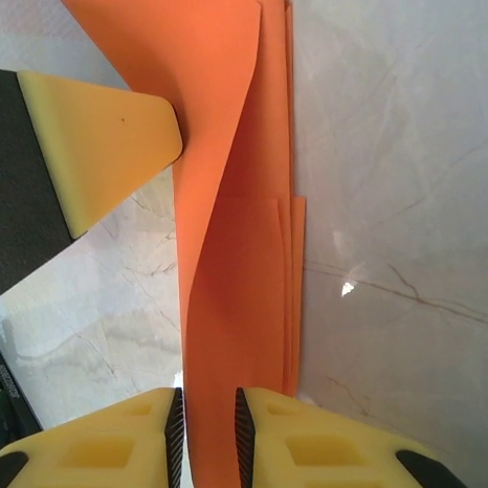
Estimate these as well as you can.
Projected onto the approach axis, the distance from the fingertips to the thin bright orange paper located at (213,57) comes to 3.3 centimeters.
Getting the TCP in line with the thin bright orange paper located at (213,57) takes 0.1 centimeters right and 7.1 centimeters up.
